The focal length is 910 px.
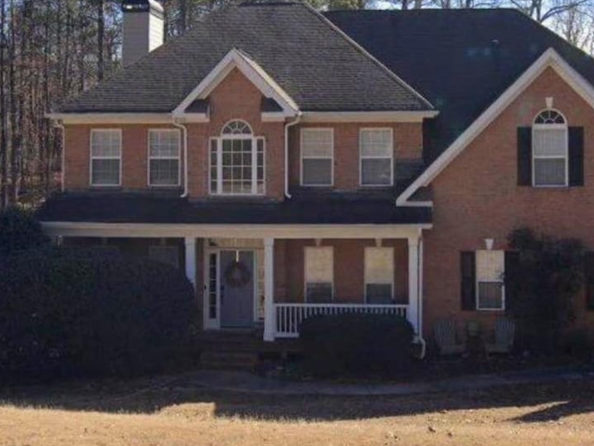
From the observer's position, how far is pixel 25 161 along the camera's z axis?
5134cm

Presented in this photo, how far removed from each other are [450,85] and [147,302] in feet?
33.2

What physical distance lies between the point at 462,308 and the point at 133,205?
27.4 ft

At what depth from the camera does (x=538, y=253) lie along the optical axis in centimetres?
1990

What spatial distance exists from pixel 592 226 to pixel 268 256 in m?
7.54

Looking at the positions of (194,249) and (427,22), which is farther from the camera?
(427,22)

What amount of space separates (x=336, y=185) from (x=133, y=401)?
25.9 feet

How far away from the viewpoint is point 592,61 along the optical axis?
79.0 feet

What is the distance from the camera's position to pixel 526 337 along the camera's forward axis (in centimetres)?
2011

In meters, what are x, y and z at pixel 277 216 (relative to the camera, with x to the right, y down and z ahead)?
(-0.46, -0.16, 21.33)

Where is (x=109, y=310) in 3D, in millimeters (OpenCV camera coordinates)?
(-3833, 1777, 18781)

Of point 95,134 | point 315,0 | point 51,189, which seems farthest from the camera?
point 51,189

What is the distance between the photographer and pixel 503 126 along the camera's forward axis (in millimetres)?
20893

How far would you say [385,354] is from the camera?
19.1 m

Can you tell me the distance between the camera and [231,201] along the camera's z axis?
22.2 meters

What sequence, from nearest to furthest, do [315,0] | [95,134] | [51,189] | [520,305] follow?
1. [520,305]
2. [95,134]
3. [315,0]
4. [51,189]

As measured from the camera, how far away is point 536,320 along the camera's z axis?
779 inches

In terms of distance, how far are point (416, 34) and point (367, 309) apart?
348 inches

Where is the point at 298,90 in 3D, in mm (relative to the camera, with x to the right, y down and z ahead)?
(32, -3327, 22804)

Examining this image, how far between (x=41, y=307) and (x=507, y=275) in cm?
1004

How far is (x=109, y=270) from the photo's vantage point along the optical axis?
19080 millimetres

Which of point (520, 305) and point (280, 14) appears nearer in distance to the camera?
point (520, 305)

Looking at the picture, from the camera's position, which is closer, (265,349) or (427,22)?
(265,349)
